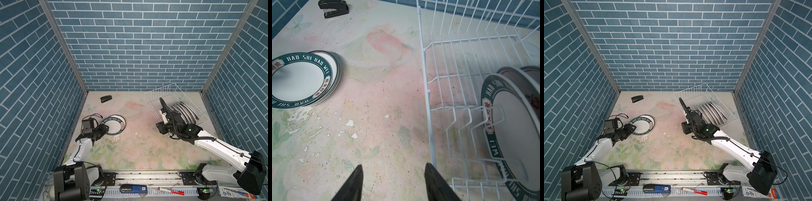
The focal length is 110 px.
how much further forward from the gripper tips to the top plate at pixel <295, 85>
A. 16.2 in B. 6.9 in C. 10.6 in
C
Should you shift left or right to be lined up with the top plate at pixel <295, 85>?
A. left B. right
A
